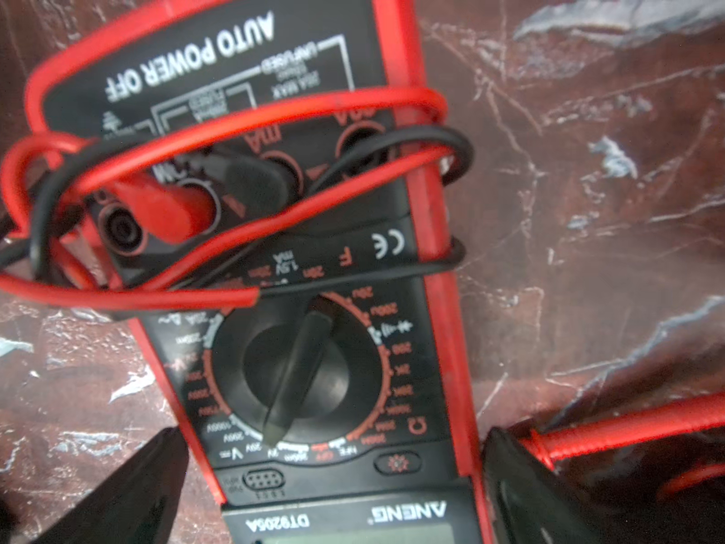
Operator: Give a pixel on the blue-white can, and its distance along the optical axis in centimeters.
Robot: no blue-white can visible
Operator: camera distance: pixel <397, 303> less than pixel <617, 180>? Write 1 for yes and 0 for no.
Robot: 1
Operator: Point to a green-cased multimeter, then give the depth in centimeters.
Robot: not in this picture
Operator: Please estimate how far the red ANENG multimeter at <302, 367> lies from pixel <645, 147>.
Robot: about 11.3 centimeters
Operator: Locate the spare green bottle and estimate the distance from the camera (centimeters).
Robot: not in frame
